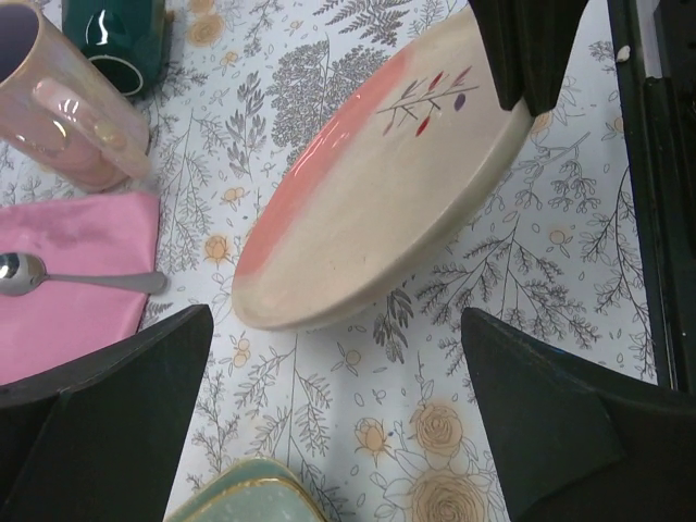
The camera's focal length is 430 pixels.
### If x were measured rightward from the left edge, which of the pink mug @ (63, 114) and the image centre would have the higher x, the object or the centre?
the centre

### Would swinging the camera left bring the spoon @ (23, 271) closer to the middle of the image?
yes

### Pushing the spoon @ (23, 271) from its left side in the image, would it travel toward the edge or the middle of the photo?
the middle

